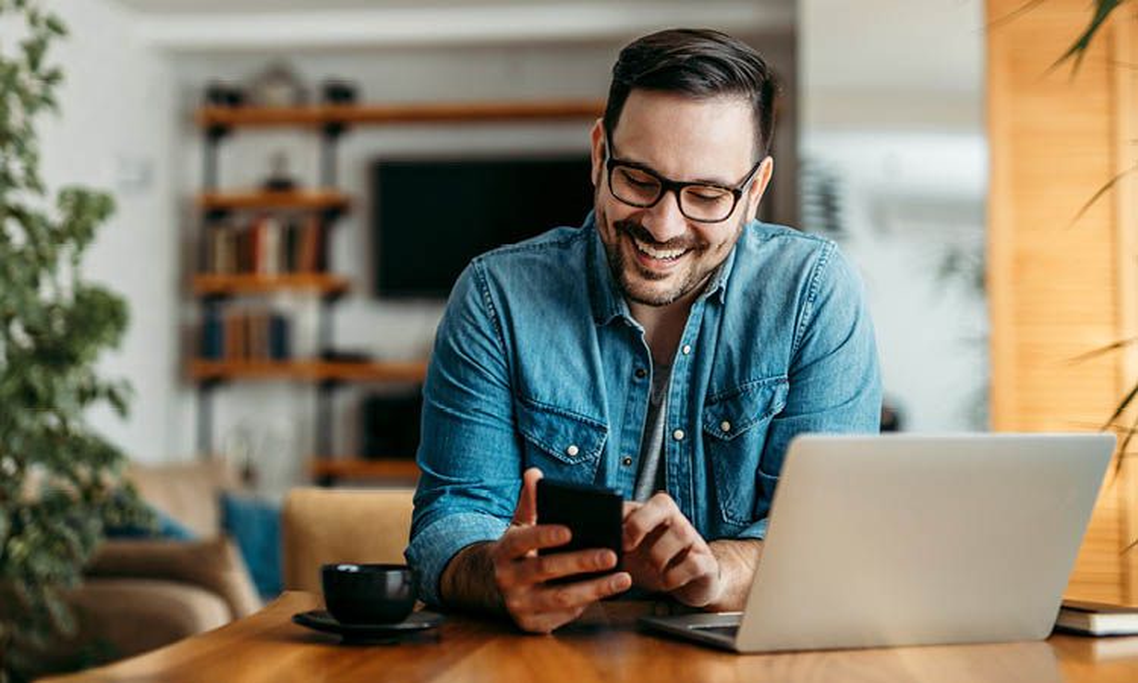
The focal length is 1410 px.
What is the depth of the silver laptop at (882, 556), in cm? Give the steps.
Endpoints: (650, 621), (1061, 606)
Real size ≈ 33.3 cm
Apparent size = sqrt((1061 - 650)^2 + (621 - 606)^2) = 411 px
Depth = focal length * real size / apparent size = 1410 * 33.3 / 411 = 114.2 cm
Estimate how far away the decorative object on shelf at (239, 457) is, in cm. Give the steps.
Endpoints: (237, 424), (249, 489)
Real size ≈ 29.4 cm
Apparent size = sqrt((249 - 237)^2 + (489 - 424)^2) = 66 px
Depth = focal length * real size / apparent size = 1410 * 29.4 / 66 = 628.1 cm
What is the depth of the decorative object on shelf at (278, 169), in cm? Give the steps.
Endpoints: (278, 151), (278, 191)
Real size ≈ 18.1 cm
Apparent size = 191 - 151 = 40 px
Depth = focal length * real size / apparent size = 1410 * 18.1 / 40 = 638.0 cm
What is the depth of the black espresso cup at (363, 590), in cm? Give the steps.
Endpoints: (321, 592), (417, 592)
Real size ≈ 7.9 cm
Apparent size = 417 - 321 = 96 px
Depth = focal length * real size / apparent size = 1410 * 7.9 / 96 = 116.0 cm
